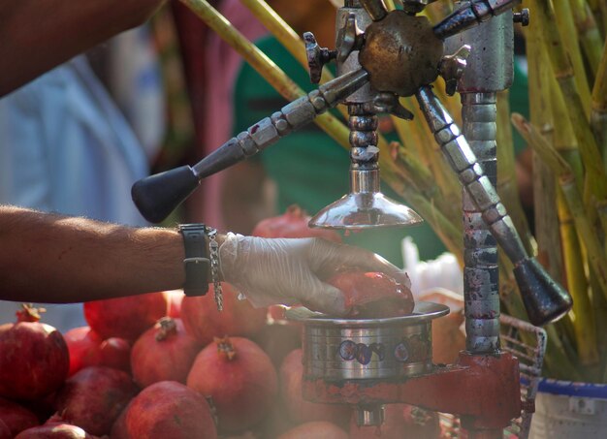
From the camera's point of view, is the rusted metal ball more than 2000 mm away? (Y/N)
N.
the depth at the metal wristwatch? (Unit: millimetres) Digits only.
1326
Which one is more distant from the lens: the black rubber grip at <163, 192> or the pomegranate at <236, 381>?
pomegranate
